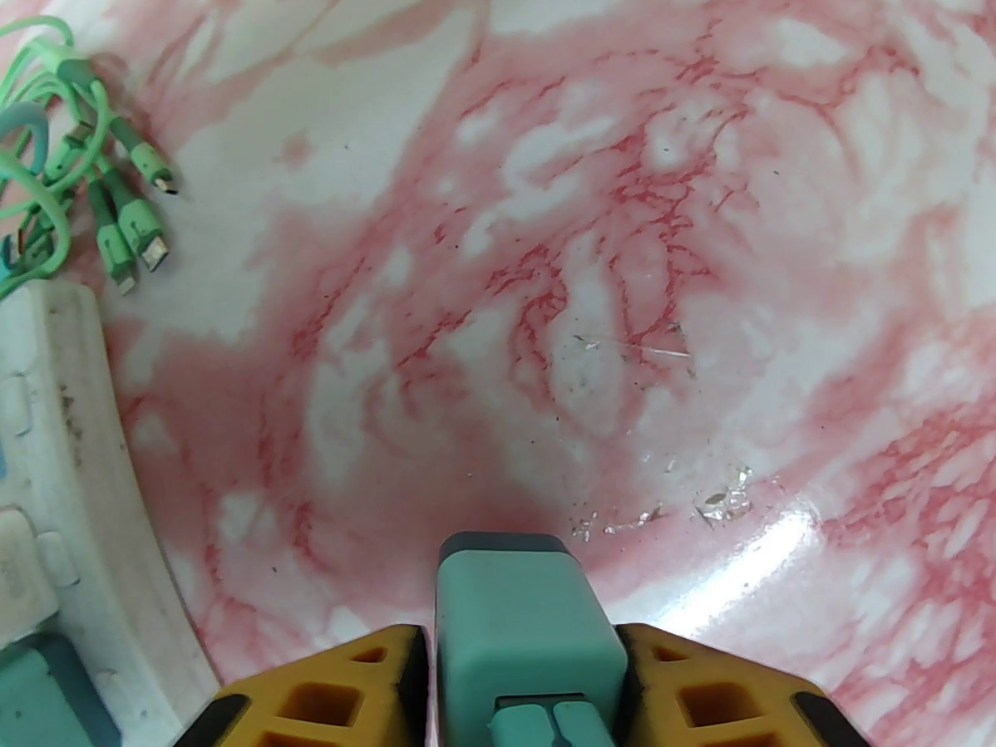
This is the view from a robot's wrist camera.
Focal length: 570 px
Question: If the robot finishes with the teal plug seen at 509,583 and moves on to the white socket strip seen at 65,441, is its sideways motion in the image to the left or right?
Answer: left

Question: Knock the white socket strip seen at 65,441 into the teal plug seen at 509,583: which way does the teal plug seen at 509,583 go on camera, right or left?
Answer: right

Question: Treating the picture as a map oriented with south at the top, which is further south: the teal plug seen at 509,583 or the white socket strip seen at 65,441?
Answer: the white socket strip

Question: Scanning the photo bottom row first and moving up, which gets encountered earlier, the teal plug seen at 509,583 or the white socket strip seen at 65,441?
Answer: the teal plug

